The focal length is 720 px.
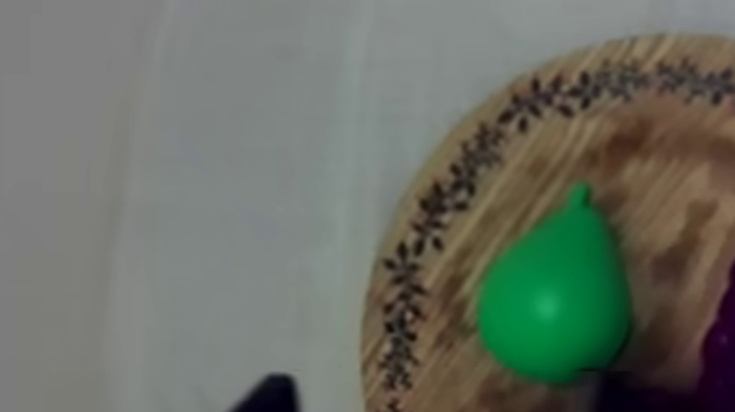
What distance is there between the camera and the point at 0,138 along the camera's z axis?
0.447 meters

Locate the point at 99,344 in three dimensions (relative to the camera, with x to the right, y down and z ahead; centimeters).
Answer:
(-21.2, 10.5, 52.9)

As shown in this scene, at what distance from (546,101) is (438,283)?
11.2cm

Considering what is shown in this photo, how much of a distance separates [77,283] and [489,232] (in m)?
0.317

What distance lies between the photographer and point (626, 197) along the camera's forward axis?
0.341 meters

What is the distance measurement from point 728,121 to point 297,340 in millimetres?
279

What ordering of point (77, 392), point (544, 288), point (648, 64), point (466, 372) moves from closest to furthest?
point (544, 288) < point (648, 64) < point (466, 372) < point (77, 392)

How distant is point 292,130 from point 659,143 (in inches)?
9.02

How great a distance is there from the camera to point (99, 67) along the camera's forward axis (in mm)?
504

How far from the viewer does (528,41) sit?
0.379m

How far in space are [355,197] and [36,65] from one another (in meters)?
0.249

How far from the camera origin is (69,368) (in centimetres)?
50.7

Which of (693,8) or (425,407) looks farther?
(425,407)

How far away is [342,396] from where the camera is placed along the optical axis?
1.365ft

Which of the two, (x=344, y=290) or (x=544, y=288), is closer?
(x=544, y=288)

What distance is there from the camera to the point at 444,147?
386mm

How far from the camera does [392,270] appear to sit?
39.5 centimetres

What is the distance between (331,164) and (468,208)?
10.0cm

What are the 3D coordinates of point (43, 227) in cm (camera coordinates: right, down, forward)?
(-23.4, 1.3, 48.1)

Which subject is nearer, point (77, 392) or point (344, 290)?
point (344, 290)

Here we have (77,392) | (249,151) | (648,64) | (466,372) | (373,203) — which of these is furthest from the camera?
(77,392)

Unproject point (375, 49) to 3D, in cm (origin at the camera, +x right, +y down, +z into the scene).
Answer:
(0.4, -9.5, 43.1)

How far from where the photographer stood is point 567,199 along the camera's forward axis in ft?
1.168
